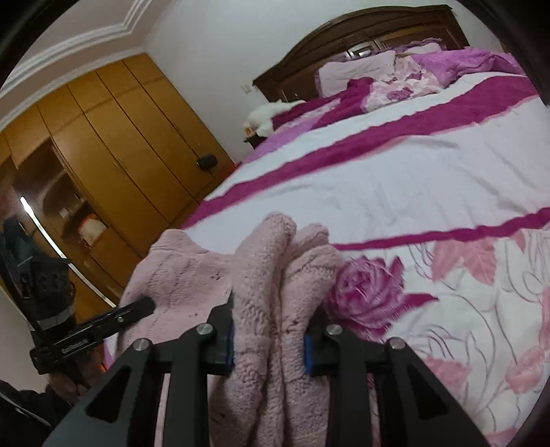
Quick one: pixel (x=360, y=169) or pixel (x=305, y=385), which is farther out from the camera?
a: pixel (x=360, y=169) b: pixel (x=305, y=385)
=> a
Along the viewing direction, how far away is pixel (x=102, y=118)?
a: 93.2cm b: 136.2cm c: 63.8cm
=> b
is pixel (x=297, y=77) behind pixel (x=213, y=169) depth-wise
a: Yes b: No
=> b
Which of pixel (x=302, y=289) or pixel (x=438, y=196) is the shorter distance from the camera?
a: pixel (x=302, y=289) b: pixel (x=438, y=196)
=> a
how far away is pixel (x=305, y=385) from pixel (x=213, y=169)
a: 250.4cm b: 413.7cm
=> a
